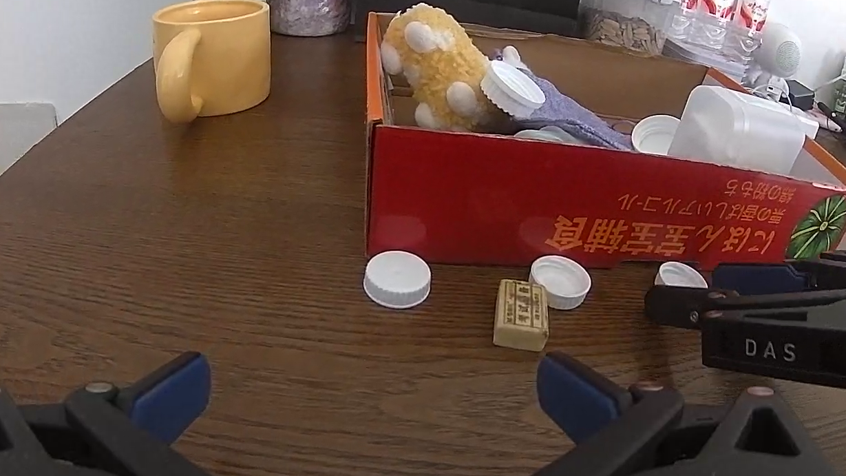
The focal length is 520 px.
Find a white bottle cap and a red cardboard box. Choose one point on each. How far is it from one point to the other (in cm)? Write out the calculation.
White bottle cap: at (398, 277), depth ≈ 22.5 cm
Red cardboard box: at (444, 196), depth ≈ 22.4 cm
Gap in the image plane ≈ 4.1 cm
Depth gap = 22.5 - 22.4 = 0.1 cm
Total distance = √(gap in the image plane² + depth gap²) = √(4.1² + 0.1²) = 4.1 cm
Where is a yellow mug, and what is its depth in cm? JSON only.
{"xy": [210, 47], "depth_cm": 34.3}
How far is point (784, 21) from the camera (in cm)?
56.3
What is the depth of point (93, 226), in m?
0.257
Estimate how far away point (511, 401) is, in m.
0.185
